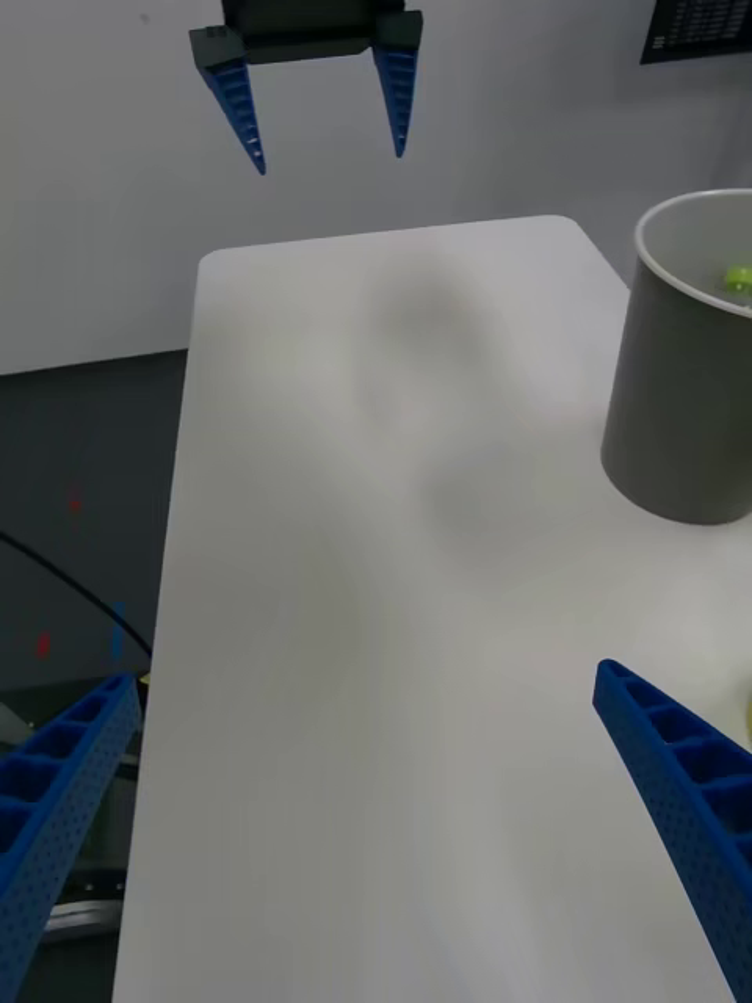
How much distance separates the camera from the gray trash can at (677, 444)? 50.8 cm
